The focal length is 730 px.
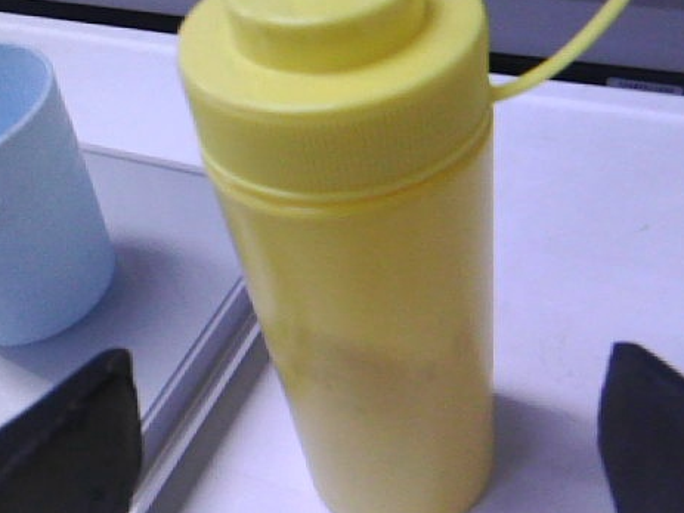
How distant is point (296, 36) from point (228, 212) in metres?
0.044

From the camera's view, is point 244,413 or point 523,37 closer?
point 244,413

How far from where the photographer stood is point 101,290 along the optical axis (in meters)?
0.268

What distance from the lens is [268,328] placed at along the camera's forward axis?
7.11 inches

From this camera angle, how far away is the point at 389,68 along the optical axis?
0.410 ft

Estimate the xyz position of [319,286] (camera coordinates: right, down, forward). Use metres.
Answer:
(-0.005, 0.006, 0.153)

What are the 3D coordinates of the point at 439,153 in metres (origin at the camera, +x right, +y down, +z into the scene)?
(0.018, -0.019, 0.130)

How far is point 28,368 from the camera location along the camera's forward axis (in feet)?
0.846

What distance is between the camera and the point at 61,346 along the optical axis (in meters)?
0.262

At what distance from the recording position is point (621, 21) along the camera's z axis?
0.365 metres

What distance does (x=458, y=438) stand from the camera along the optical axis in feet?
0.667

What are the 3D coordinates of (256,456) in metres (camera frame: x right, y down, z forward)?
(-0.030, 0.069, 0.263)

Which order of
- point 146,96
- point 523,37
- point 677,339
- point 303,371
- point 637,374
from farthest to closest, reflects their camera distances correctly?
1. point 146,96
2. point 523,37
3. point 677,339
4. point 303,371
5. point 637,374

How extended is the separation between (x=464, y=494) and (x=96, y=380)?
15.4cm

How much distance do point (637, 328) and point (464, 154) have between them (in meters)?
0.176

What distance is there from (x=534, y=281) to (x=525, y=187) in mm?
59

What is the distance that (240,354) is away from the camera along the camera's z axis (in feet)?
0.884

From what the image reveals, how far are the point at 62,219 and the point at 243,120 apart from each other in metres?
0.129

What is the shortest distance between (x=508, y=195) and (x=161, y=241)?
15.7 centimetres

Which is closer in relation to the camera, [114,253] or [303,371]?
[303,371]

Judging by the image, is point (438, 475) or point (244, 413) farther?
point (244, 413)

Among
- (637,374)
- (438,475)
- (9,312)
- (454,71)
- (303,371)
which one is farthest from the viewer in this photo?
(9,312)

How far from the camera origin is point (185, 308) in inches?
10.48
